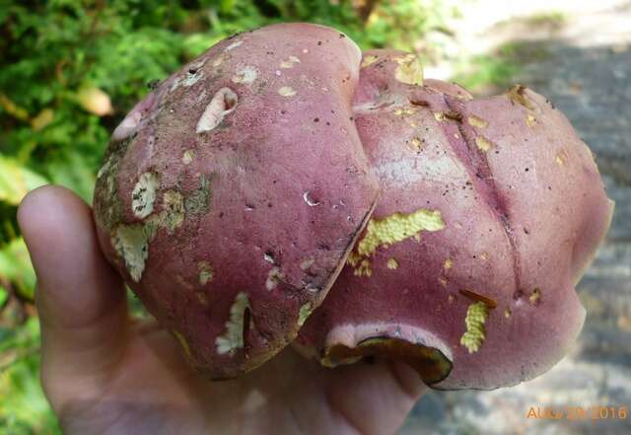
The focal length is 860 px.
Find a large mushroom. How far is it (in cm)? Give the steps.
Pixel: (239, 192)
Edges: (188, 358), (295, 24)
Size in the image = √((295 - 188)² + (358 - 24)²) = 351 px
True size ≈ 11.0 cm
Distance = focal length × true size / size in the image = 860 × 11.0 / 351 = 27.0 cm
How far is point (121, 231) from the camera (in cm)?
28.3
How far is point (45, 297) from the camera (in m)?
0.313
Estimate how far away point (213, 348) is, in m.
0.276
